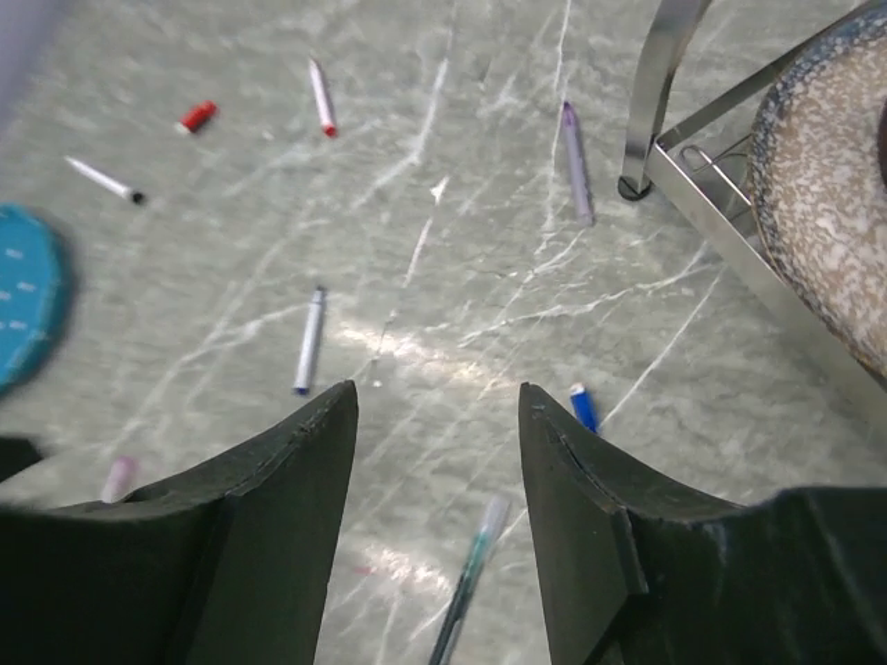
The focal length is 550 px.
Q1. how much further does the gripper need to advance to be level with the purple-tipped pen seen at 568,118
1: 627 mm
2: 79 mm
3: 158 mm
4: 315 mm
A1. 4: 315 mm

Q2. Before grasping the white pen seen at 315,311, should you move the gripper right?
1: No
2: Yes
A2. 1: No

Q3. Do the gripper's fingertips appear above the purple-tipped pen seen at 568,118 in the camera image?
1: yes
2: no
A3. 2: no

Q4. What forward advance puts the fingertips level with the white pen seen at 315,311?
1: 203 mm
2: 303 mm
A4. 1: 203 mm

